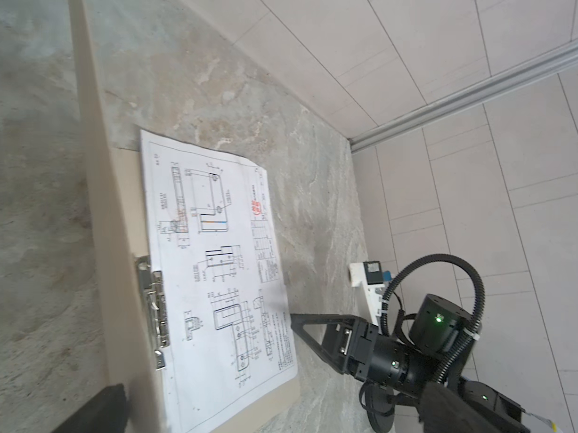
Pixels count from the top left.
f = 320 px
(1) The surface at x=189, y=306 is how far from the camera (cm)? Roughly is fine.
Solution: 33 centimeters
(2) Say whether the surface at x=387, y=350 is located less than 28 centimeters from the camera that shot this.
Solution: nope
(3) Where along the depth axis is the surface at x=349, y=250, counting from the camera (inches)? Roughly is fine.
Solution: 27 inches
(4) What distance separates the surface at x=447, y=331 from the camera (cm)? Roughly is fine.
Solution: 38 centimeters
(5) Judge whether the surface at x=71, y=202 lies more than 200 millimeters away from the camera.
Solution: yep
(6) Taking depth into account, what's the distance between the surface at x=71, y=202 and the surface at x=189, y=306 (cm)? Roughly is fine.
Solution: 15 centimeters
